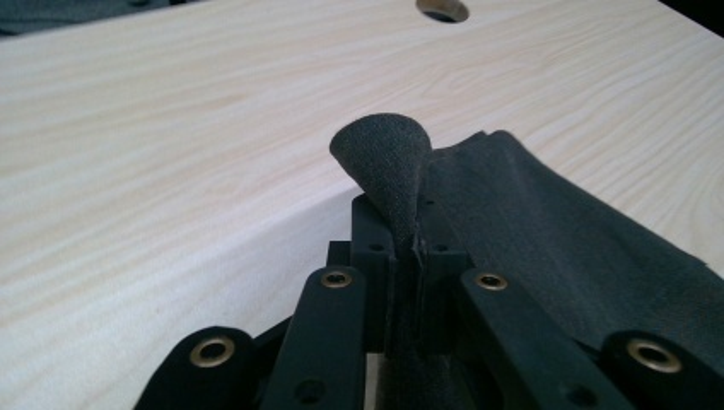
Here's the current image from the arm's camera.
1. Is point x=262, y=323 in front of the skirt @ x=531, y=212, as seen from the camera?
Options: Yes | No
Yes
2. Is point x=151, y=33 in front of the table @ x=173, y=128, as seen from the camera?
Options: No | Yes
No
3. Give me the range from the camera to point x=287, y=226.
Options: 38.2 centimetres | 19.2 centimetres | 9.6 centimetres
19.2 centimetres
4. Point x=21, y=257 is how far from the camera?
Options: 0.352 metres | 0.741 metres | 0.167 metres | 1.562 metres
0.167 metres
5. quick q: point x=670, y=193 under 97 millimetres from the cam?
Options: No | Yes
No
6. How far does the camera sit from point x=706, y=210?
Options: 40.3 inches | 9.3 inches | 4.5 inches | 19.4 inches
9.3 inches
